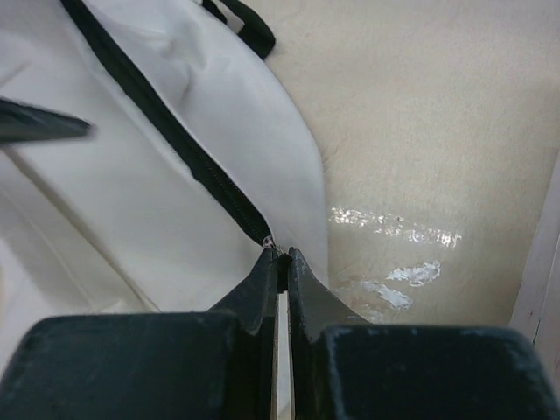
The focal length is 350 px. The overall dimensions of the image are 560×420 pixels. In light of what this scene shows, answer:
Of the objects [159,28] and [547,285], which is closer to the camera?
[547,285]

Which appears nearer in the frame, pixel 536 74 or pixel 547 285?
pixel 547 285

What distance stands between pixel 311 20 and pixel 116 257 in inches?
8.36

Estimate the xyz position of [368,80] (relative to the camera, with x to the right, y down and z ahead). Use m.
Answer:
(0.055, -0.091, 0.230)

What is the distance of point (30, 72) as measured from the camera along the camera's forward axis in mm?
245

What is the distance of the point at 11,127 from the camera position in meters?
0.10

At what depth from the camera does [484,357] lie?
31mm

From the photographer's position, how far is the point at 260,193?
219 millimetres

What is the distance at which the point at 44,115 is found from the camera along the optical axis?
0.11m

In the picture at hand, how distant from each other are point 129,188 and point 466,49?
0.799 feet

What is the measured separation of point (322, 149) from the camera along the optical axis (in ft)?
0.76

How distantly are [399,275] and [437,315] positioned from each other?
34 mm

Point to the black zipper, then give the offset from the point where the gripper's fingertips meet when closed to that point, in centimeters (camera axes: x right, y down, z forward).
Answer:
(175,131), offset (-7.0, -7.2, 7.0)

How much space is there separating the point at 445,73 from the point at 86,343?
25.0cm

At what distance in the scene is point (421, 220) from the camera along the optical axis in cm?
21.8

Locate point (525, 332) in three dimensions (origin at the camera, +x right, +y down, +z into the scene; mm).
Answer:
(133, 65, 190)

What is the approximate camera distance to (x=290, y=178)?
0.718 feet
